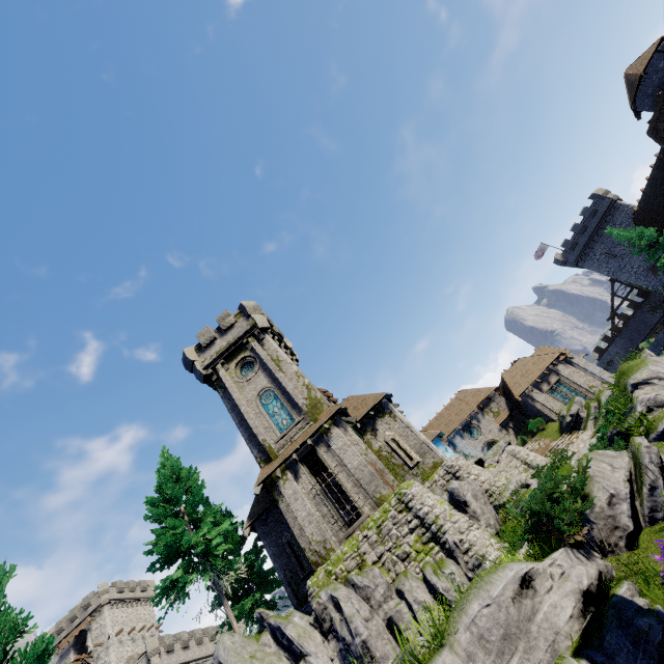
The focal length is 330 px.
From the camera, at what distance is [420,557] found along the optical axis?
14.6 m

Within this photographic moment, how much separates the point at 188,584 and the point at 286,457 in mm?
7506

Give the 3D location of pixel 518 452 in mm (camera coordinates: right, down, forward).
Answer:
(13655, 8863, 24344)

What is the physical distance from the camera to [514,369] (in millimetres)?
37531

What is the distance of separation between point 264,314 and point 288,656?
23.3 m

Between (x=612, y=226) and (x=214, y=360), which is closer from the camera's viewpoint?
(x=214, y=360)

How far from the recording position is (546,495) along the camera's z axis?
8.24m

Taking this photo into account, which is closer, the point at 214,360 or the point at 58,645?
the point at 214,360

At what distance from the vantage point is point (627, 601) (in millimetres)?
5863

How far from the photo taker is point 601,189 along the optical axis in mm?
49469

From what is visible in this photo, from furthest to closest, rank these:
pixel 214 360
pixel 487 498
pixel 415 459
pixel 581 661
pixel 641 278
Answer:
pixel 641 278
pixel 214 360
pixel 415 459
pixel 487 498
pixel 581 661

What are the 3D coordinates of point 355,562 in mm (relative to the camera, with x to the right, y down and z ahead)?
(1106, 10935, 15727)

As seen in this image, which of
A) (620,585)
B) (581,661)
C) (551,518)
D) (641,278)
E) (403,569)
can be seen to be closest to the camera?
(581,661)

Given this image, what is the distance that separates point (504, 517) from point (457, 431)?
2330cm

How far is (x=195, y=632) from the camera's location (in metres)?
47.9

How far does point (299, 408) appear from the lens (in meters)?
22.3

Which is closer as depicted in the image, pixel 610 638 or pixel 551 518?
pixel 610 638

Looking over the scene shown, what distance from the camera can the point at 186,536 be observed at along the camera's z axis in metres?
17.6

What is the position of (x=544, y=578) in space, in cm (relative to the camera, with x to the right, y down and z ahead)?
(414, 481, 648)

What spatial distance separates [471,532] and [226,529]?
45.4ft

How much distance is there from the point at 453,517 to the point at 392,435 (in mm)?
7389

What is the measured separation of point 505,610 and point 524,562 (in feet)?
3.72

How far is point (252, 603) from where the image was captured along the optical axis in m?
21.2
